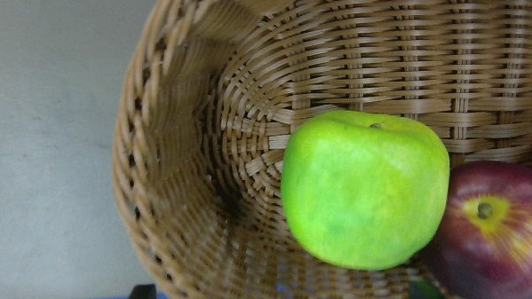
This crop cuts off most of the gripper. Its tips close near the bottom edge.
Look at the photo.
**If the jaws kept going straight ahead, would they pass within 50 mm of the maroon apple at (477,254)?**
no

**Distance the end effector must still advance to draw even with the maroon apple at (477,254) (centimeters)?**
4.2 cm

